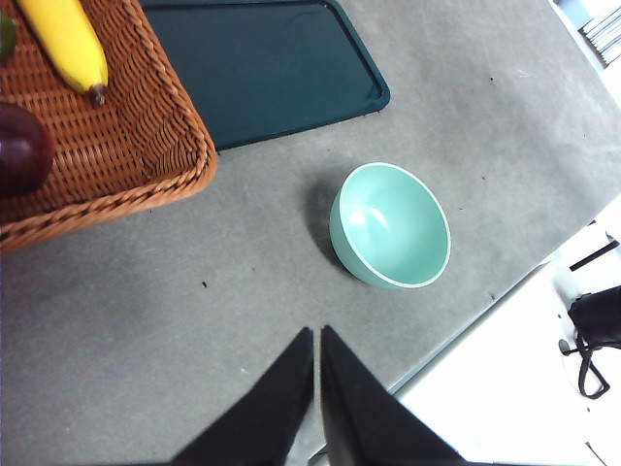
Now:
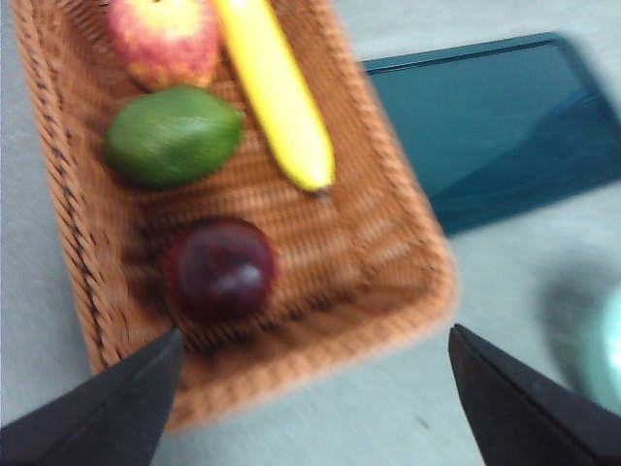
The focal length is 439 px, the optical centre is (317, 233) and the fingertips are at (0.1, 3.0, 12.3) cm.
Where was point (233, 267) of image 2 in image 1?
[1, 138]
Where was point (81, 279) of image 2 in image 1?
out of view
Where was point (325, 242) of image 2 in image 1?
[107, 143]
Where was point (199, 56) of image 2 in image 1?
out of view
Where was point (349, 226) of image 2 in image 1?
[129, 129]
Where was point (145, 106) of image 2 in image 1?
out of view
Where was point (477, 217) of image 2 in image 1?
[255, 134]
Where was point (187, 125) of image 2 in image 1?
out of view
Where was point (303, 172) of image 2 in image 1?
[76, 74]
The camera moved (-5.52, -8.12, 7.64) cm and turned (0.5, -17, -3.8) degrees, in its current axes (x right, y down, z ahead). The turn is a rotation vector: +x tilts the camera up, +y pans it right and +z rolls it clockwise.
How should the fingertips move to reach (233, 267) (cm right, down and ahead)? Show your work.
Same point in image 1: (1, 138)
Lens distortion: small
With the camera's turn undone = (1, 138) rotated by (-0.5, 17, 3.8) degrees = (174, 141)
Disparity in y = 141 − 267 = -126 px
Pixels from centre = 141 − 233 = -92 px
Depth = (focal length × move down − pixels from centre × move ahead) ÷ disparity = (439 × (-8.12) − (-92) × 7.64) ÷ (-126) = (-3564.68 − (-702.88)) ÷ (-126) = -2861.8 ÷ (-126) = 22.7 cm
Right of the camera = (x − centre x) × depth ÷ focal length = (233 − 317) × 22.7 ÷ 439 = -4.3 cm
Down from the camera = (y − centre y) × depth ÷ focal length = (267 − 233) × 22.7 ÷ 439 = 1.8 cm
From the fingertips = (right, down, depth) − fingertips = (-4.3, 1.8, 22.7) − (0.1, 3.0, 12.3) = (-4.4, -1.2, 10.4) cm
Between the fingers? no
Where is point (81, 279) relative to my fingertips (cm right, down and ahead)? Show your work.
Same point in image 1: out of view, so can't triangulate
Depth by eye ≈ 21.3 cm
Right of the camera = (x − centre x) × depth ÷ focal length = (81 − 317) × 21.3 ÷ 439 = -11.5 cm
Down from the camera = (y − centre y) × depth ÷ focal length = (279 − 233) × 21.3 ÷ 439 = 2.2 cm
From the fingertips = (right, down, depth) − fingertips = (-11.5, 2.2, 21.3) − (0.1, 3.0, 12.3) = (-11.6, -0.8, 9.0) cm
Between the fingers? no
